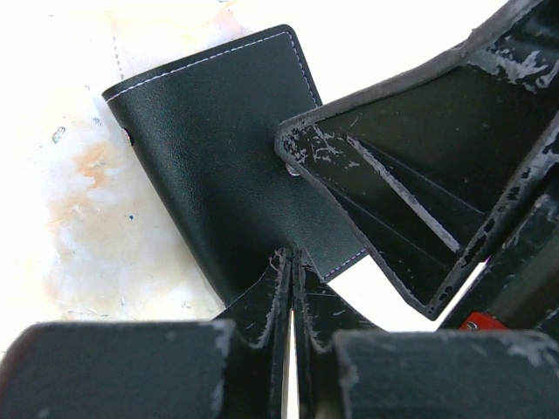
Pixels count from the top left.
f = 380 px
[INFO] depth of the spot at pixel (322, 305): 9 centimetres.
[INFO] the spot at pixel (445, 63) depth estimate: 7 centimetres.
[INFO] range the spot at pixel (100, 298) to the spot at pixel (256, 104): 9 centimetres.
[INFO] depth at the spot at pixel (343, 242): 16 centimetres.
[INFO] camera range gap the spot at pixel (256, 104) over the spot at pixel (377, 168): 4 centimetres.
